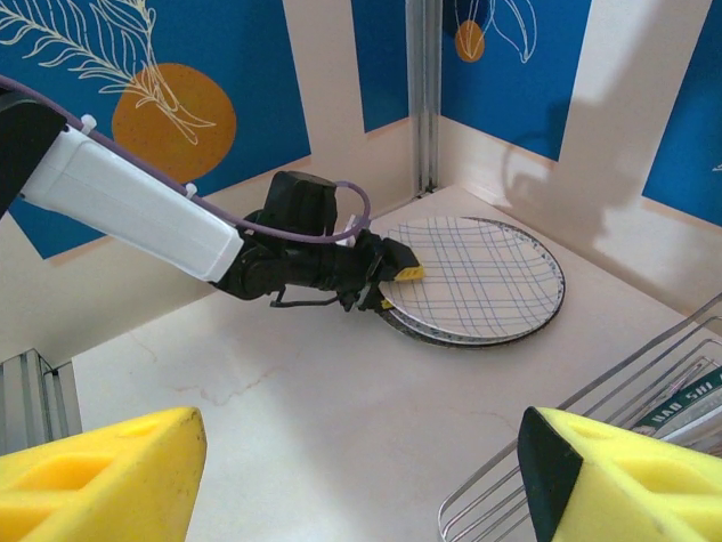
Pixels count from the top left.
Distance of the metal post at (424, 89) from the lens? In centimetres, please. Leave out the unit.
78.2
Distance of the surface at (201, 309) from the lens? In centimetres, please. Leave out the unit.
67.0
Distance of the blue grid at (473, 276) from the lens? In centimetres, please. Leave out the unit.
63.3
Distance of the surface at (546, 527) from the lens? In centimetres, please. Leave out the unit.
8.2
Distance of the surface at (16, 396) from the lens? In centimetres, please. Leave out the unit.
57.8
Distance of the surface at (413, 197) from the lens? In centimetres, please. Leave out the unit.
92.6
